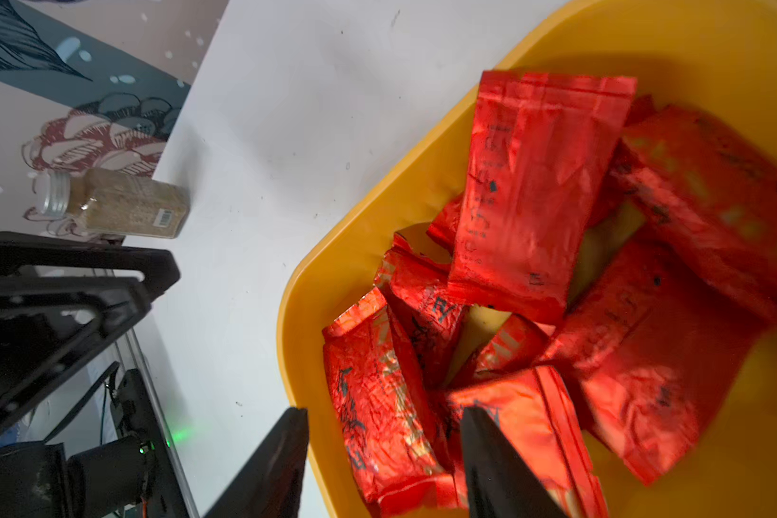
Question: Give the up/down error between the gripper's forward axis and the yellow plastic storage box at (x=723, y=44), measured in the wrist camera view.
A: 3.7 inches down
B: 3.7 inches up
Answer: B

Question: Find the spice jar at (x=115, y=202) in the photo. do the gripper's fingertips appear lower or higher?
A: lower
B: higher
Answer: A

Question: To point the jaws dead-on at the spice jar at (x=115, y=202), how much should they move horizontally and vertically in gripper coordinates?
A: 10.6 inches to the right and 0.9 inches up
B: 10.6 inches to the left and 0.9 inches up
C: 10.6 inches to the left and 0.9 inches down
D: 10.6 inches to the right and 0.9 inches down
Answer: C

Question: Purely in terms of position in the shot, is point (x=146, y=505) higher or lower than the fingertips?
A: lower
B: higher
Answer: A

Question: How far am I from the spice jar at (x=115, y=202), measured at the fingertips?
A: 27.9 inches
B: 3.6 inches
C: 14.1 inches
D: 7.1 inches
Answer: C

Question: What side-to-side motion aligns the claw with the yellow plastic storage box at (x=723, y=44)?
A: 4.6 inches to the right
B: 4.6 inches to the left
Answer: A

